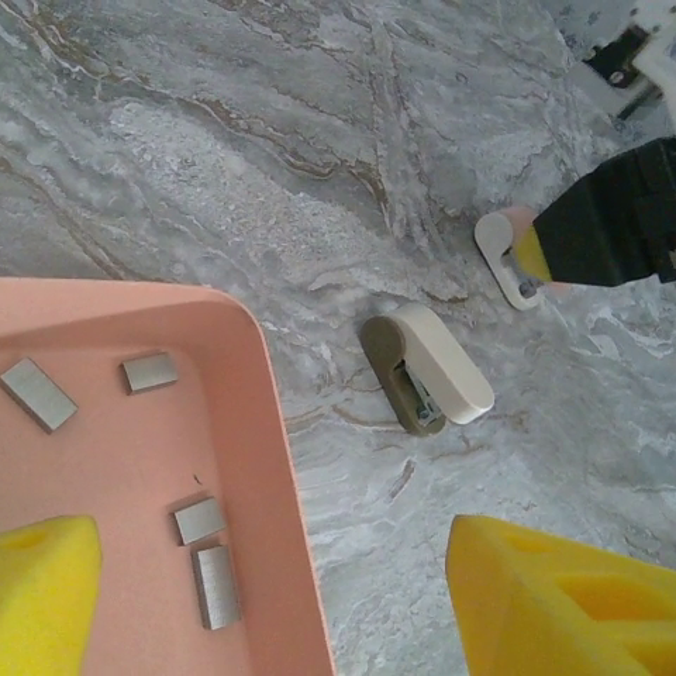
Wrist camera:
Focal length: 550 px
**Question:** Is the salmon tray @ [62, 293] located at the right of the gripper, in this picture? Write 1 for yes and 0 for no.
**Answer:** 0

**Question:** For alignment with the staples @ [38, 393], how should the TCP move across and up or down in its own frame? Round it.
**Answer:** left 8 cm, down 3 cm

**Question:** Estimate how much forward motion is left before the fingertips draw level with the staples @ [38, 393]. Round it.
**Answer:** 9 cm

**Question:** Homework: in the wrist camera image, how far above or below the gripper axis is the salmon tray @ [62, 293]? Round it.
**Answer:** up 1 cm

